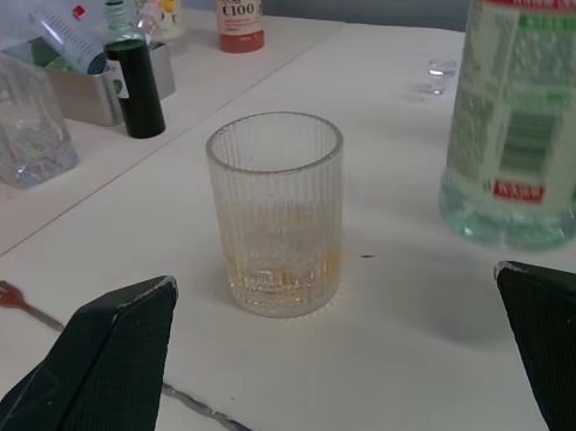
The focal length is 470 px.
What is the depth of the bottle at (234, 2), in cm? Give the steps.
True size ≈ 5.7 cm
Endpoints: (217, 4), (260, 0)
Size in pixels = sqrt((260 - 217)^2 + (4 - 0)^2) = 43 px
Distance = focal length * true size / size in pixels = 470 * 5.7 / 43 = 62.3 cm
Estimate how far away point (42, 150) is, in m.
0.381
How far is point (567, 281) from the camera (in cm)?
8.0
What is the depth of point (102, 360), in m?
0.066
